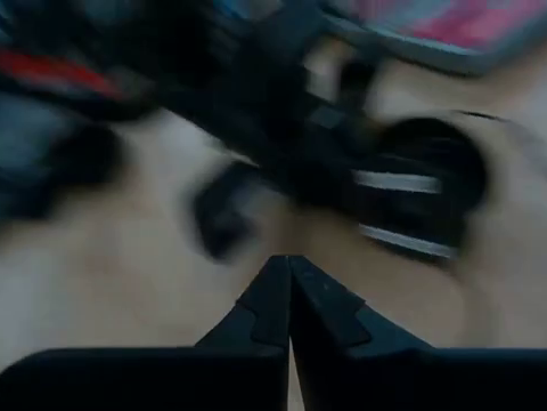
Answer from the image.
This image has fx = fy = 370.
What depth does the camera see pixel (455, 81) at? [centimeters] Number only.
29.2
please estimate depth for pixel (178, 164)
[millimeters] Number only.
359
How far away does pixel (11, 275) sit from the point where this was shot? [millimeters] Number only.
338
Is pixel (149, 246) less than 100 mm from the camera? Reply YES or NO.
NO
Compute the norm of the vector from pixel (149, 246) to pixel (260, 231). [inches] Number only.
3.8
